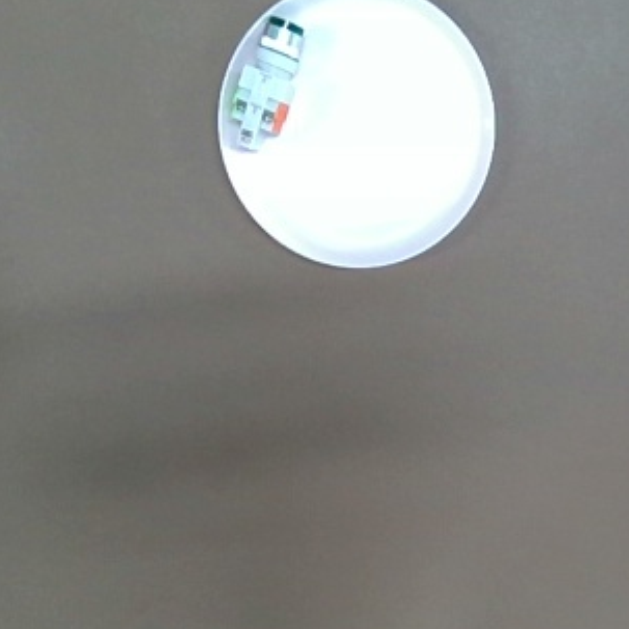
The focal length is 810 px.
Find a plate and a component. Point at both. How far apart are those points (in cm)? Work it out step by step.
Plate: at (380, 160), depth: about 55.4 cm
Component: at (262, 90), depth: about 50.8 cm
Offset across the image: about 7.9 cm
Depth offset = 55.4 - 50.8 = 4.6 cm
Distance = sqrt(offset across the image^2 + depth offset^2) = sqrt(7.9^2 + 4.6^2) = 9.1 cm
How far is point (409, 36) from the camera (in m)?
0.531
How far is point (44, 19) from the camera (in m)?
0.528
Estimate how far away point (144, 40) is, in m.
0.533
